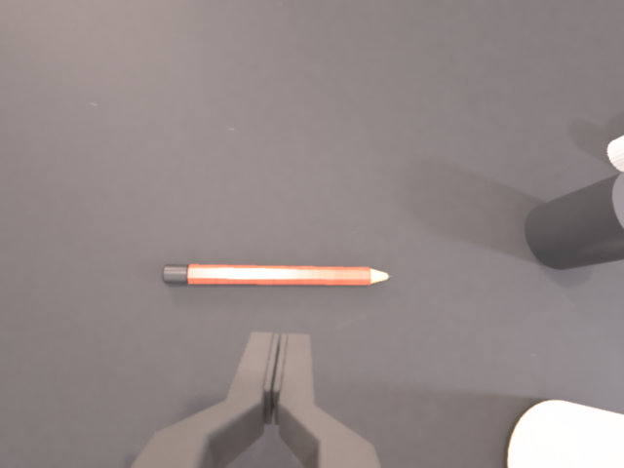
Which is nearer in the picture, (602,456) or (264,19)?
(602,456)

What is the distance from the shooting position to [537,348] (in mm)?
228

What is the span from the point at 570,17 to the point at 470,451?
36.7 centimetres

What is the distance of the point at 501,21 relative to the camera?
0.972ft

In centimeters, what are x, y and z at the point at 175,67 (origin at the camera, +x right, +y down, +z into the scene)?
(-8.8, -10.7, 22.7)

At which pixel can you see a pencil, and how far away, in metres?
[269,275], 0.196 metres

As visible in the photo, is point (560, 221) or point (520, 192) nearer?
point (560, 221)

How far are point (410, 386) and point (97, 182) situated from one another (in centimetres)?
21.5

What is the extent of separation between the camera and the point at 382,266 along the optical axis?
22.1 cm

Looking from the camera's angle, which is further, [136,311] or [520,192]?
[520,192]

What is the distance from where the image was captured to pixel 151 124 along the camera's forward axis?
215 mm

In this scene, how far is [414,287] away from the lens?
0.222 meters

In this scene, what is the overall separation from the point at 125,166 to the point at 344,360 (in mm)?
170

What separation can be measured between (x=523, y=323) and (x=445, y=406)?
0.253 ft

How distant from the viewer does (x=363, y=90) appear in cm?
25.1

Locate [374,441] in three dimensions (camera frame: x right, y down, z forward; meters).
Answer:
(0.035, 0.114, 0.194)

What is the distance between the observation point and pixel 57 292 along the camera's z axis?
0.182m

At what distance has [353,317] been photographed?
209 mm

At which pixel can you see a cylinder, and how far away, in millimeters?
[579,226], 208 millimeters
